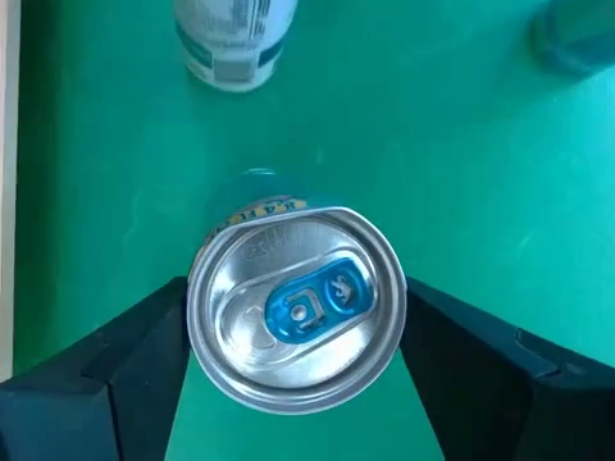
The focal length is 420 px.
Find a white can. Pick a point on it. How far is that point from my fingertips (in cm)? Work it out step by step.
Where the fingertips would meet: at (305, 302), depth ≈ 10.9 cm
White can: at (231, 30), depth ≈ 16.4 cm
Ahead = object depth - fingertip depth = 16.4 - 10.9 = 5.5 cm
Right of the fingertips ≈ -2.4 cm
Down from the fingertips ≈ -9.9 cm
Total distance = √(ahead² + right² + down²) = √(5.5² + (-2.4)² + (-9.9)²) = 11.6 cm
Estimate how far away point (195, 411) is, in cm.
23.9
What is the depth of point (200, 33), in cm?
17.4
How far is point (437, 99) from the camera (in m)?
0.258
